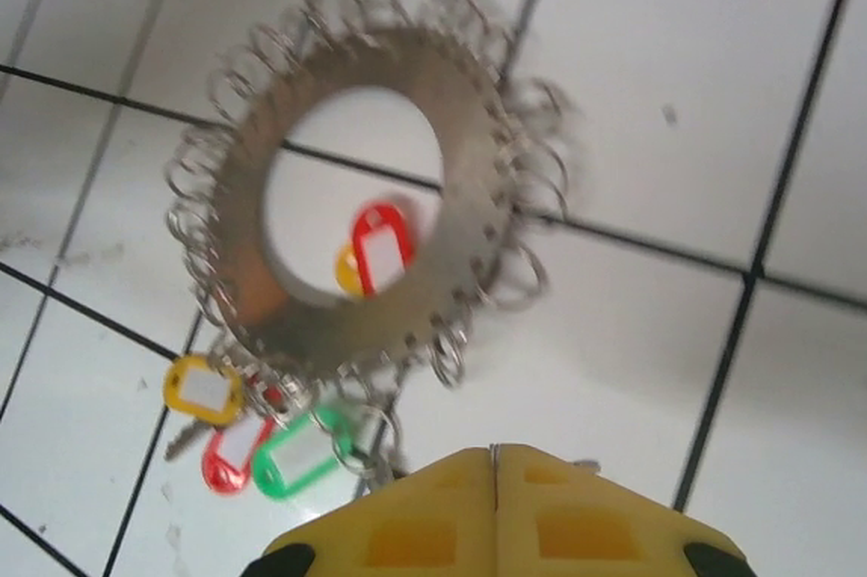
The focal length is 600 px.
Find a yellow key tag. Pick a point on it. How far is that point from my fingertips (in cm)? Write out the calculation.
Where the fingertips would meet: pixel (496, 480), depth ≈ 9.3 cm
Yellow key tag: pixel (206, 393), depth ≈ 23.9 cm
Forward = object depth - fingertip depth = 23.9 - 9.3 = 14.6 cm
Right of the fingertips ≈ -11.4 cm
Down from the fingertips ≈ 1.9 cm
Straight-line distance = √(forward² + right² + down²) = √(14.6² + (-11.4)² + 1.9²) = 18.6 cm
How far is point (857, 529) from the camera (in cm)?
15.6
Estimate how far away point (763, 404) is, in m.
0.169
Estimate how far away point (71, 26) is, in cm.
32.0
